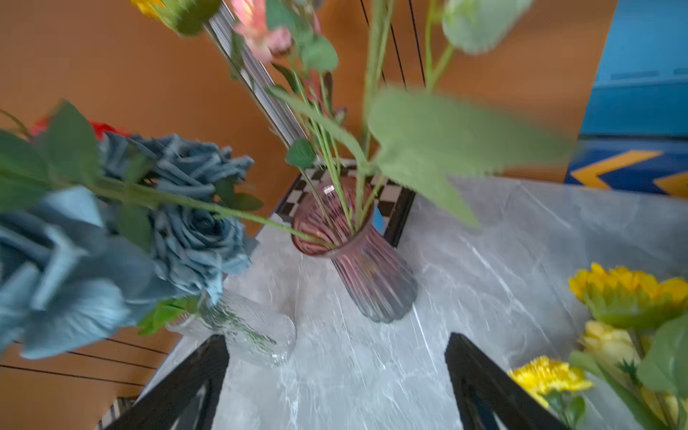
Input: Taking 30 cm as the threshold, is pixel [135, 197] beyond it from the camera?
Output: no
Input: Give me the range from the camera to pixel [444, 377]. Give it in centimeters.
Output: 31 cm
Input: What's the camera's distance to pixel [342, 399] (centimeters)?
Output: 35 cm
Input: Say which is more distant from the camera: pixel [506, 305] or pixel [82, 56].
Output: pixel [82, 56]
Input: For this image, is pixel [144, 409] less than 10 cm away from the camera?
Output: yes
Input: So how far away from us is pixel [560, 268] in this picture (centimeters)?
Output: 32 cm
